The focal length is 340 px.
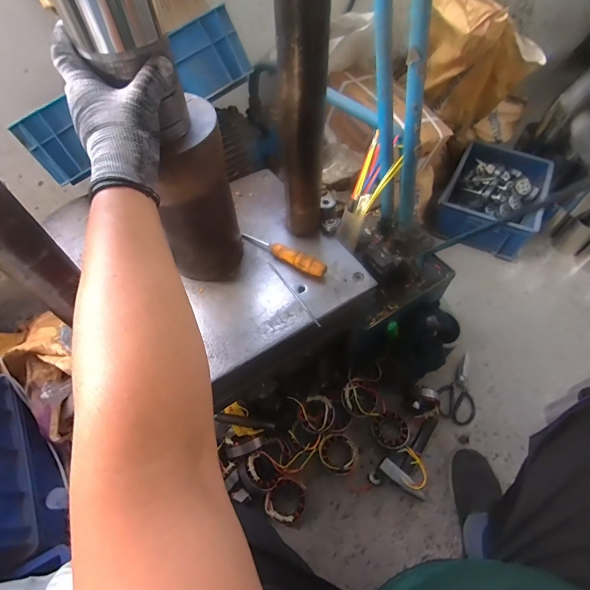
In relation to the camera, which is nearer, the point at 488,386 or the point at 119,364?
the point at 119,364

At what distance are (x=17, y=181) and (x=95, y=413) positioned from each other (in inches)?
36.48

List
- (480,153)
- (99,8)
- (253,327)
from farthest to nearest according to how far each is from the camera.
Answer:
1. (480,153)
2. (253,327)
3. (99,8)

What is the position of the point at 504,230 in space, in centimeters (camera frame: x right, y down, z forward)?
(66.6, -20.4, 109.4)

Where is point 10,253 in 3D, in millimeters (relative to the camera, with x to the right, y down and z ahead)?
(-310, -45, 375)

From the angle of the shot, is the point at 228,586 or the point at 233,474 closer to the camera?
the point at 228,586

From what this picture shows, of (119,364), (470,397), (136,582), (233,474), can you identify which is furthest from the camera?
(470,397)

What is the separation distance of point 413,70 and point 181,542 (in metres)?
0.584

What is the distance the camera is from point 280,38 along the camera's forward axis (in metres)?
0.399

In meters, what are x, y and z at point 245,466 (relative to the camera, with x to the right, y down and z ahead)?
(-0.106, 0.369, 0.741)

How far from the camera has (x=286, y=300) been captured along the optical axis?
1.906 feet

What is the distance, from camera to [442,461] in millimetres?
813

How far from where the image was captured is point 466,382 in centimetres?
92.4

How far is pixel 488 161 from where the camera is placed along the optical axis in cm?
122.0

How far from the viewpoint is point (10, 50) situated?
719 millimetres

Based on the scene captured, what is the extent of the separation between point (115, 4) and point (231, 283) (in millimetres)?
384

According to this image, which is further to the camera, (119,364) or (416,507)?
(416,507)

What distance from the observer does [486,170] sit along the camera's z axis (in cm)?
117.7

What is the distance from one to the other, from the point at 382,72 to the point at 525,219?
2.512 ft

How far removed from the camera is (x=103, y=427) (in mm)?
187

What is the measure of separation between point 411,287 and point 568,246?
28.79 inches

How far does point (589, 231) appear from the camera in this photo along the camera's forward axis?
1.051 metres

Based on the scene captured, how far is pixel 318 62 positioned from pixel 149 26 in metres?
0.191
